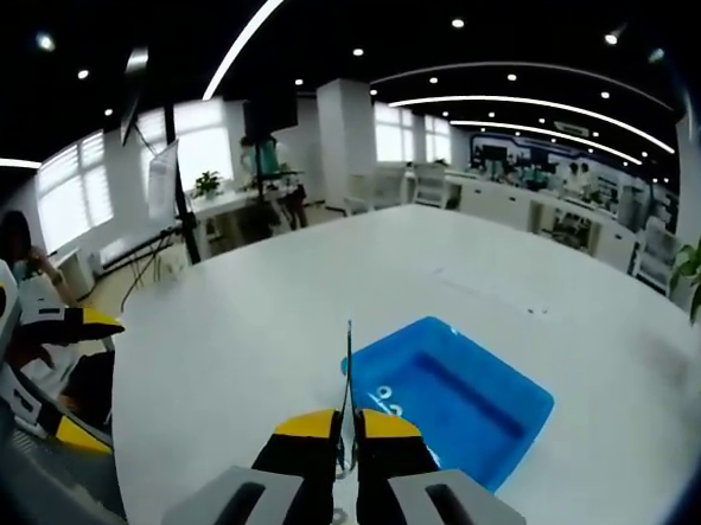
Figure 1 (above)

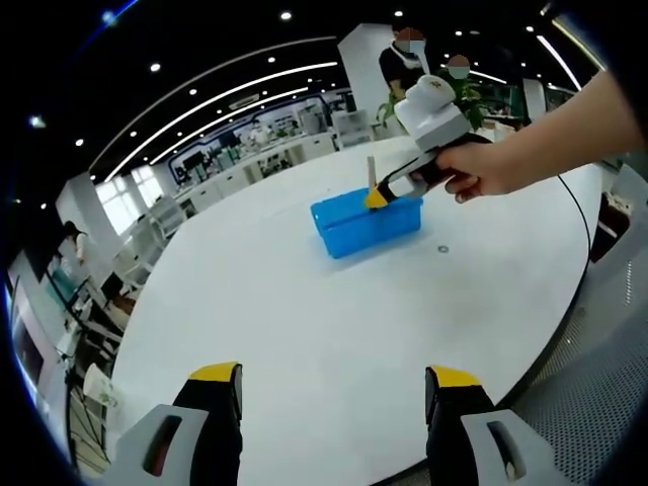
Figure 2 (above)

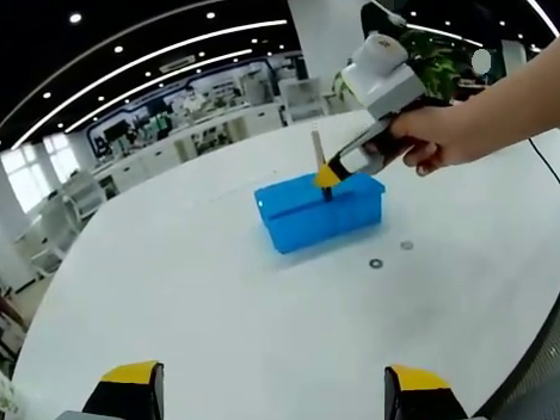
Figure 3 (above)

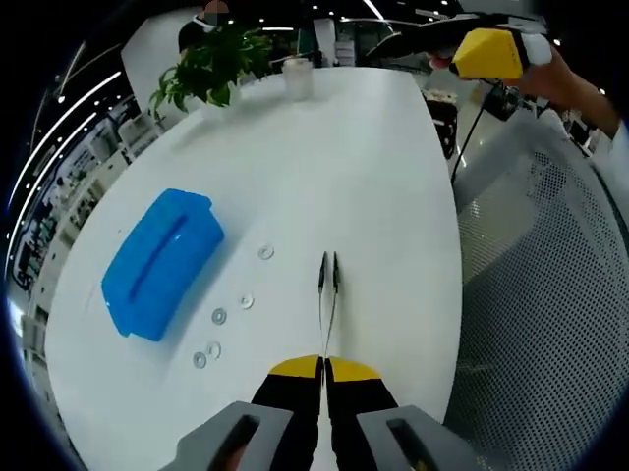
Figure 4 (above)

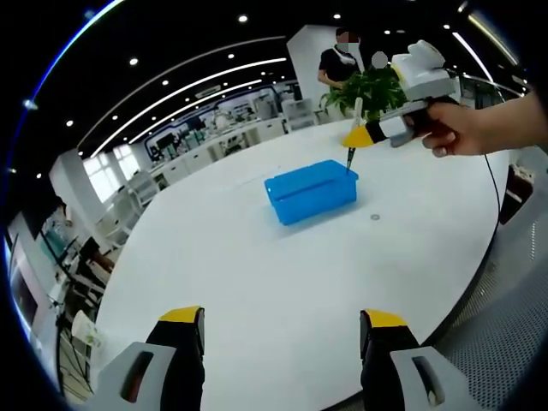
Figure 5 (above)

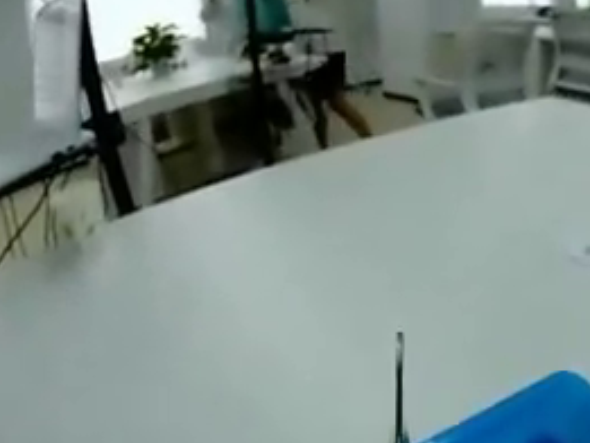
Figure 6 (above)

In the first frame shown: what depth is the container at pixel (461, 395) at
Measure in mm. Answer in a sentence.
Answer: Measured from the camera, the container at pixel (461, 395) is 210 millimeters away.
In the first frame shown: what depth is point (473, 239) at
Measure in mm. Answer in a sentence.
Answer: From the lens, point (473, 239) is about 653 millimeters away.
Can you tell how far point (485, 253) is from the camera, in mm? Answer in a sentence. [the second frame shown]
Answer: The camera sees point (485, 253) at a depth of 249 millimeters.
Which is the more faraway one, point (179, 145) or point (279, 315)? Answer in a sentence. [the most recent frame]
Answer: Comparing point (179, 145) with point (279, 315), the object at greater depth is point (179, 145).
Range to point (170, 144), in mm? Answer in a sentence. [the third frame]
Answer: Judging by eye, point (170, 144) is 2409 millimeters from the camera.
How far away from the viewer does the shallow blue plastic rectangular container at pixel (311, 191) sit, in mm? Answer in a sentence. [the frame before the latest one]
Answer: Seen from the camera, the shallow blue plastic rectangular container at pixel (311, 191) lies at a depth of 299 millimeters.
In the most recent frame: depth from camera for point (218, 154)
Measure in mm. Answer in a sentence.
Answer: The estimated depth of point (218, 154) from the camera is 2844 millimeters.
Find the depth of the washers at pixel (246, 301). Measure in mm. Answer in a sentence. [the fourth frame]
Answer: The range from the camera to the washers at pixel (246, 301) is 179 millimeters.
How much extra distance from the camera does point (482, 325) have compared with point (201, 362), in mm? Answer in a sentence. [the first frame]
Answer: Along the depth axis, point (482, 325) lies beyond point (201, 362) by 47 millimeters.
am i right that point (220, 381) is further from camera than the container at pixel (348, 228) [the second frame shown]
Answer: no
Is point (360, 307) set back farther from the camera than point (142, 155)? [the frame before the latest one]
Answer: no
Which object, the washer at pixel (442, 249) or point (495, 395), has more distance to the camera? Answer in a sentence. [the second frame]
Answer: Between the washer at pixel (442, 249) and point (495, 395), the one lying at greater depth is the washer at pixel (442, 249).
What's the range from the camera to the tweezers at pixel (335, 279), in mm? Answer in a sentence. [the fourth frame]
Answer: The camera sees the tweezers at pixel (335, 279) at a depth of 179 millimeters.
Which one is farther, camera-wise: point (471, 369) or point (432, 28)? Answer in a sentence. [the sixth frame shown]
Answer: Out of point (471, 369) and point (432, 28), the one further from the camera is point (432, 28).
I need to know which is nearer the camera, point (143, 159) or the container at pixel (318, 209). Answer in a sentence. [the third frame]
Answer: Of point (143, 159) and the container at pixel (318, 209), the lower depth value goes to the container at pixel (318, 209).
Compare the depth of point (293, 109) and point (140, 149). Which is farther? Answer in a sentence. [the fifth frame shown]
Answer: Of point (293, 109) and point (140, 149), the camera is farther from point (140, 149).
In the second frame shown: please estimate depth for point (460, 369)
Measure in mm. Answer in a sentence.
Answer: The estimated depth of point (460, 369) from the camera is 155 millimeters.
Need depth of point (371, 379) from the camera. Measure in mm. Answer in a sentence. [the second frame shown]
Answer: From the lens, point (371, 379) is about 176 millimeters away.
